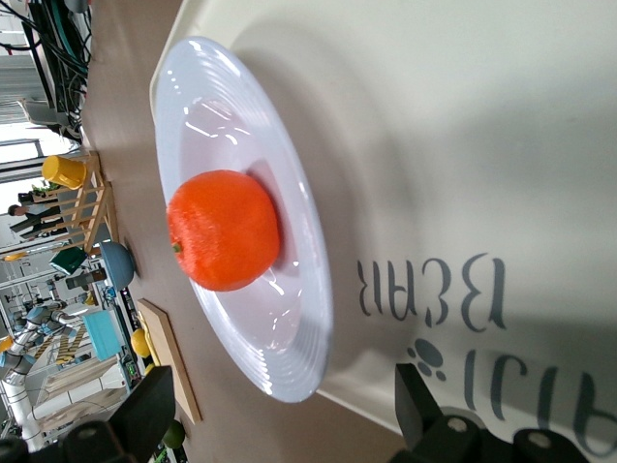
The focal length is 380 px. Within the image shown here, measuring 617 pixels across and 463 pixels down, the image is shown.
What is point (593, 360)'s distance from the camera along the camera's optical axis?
11.2 cm

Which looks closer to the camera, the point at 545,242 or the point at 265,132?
the point at 545,242

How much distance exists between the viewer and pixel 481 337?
0.469 feet

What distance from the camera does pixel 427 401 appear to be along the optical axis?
11.8 centimetres

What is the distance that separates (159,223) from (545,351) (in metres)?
0.55

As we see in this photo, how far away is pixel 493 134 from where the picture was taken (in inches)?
4.63

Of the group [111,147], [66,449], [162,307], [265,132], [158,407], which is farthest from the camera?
[162,307]

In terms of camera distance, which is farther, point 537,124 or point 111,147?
point 111,147

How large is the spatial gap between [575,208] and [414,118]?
0.06 metres

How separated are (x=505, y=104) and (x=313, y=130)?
100 mm

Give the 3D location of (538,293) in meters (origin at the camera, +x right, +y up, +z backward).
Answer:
(0.074, -0.020, -0.120)

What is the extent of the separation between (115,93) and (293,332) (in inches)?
20.27

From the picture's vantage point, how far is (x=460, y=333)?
151 mm

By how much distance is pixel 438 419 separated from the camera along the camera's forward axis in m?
0.11

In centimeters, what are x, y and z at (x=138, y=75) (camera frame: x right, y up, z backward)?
(-19.9, 18.3, -43.7)

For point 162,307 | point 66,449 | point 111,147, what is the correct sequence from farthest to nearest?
point 162,307
point 111,147
point 66,449

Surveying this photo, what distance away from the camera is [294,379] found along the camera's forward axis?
211 mm

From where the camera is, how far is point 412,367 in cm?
14.0

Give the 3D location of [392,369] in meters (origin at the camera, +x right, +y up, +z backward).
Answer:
(0.044, -0.072, -0.195)

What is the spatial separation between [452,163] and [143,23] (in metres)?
0.36

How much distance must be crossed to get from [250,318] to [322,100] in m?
0.17

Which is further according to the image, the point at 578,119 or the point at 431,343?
the point at 431,343

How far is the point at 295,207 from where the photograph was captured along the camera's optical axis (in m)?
0.15
